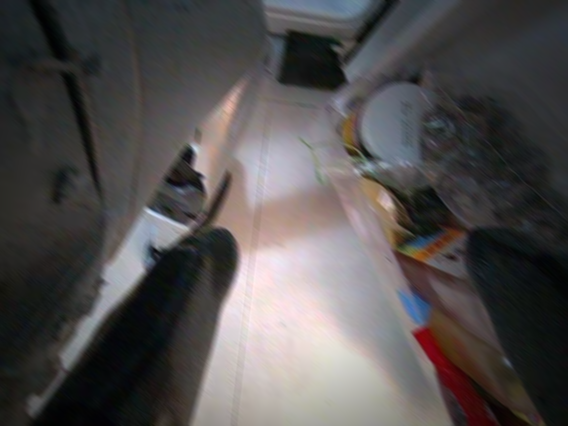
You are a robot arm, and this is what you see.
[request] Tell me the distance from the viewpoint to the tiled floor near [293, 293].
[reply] approx. 56.9 cm
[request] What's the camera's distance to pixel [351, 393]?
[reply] approx. 52.7 cm
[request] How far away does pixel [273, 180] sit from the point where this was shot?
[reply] approx. 60.2 cm
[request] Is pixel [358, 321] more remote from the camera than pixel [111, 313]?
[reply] yes
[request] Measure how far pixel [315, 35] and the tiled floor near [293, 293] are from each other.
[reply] approx. 39.1 cm
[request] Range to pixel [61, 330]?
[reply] approx. 6.7 cm
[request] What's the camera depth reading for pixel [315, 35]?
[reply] approx. 52.7 cm
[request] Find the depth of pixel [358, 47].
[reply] approx. 44.7 cm
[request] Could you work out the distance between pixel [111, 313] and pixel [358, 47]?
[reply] approx. 45.7 cm
